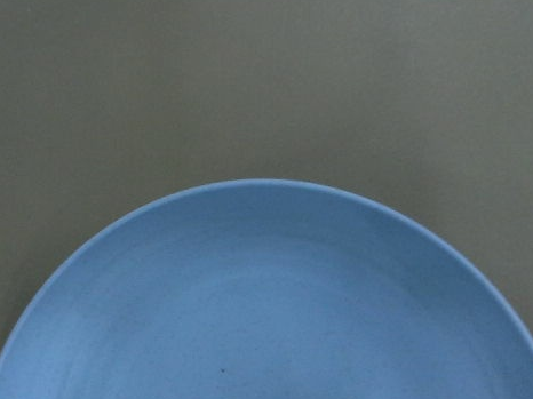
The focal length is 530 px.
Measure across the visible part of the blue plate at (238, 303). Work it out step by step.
Actual span ≈ 17.4 cm
Edge pixels: (29, 305), (508, 305)
Span in pixels = 508 − 29 = 479 px
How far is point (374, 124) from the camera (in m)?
0.236
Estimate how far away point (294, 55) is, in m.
0.245
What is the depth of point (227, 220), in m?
0.214
